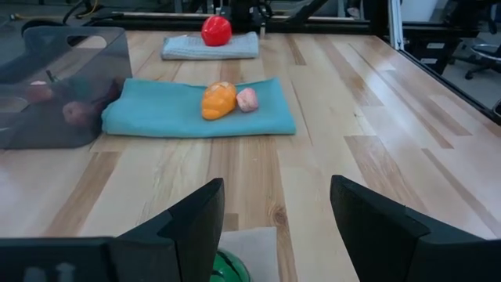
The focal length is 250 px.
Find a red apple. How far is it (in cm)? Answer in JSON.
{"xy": [77, 110], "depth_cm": 26.9}
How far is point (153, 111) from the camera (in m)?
0.325
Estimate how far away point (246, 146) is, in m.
0.304
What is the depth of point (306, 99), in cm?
39.3
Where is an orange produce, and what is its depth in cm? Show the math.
Position in the image: (220, 94)
Endpoints: (218, 82), (218, 117)
Span in the image = 117 - 82 = 35 px
Physical span: about 4.7 cm
Depth = focal length * physical span / span in the image = 250 * 4.7 / 35 = 33.6 cm
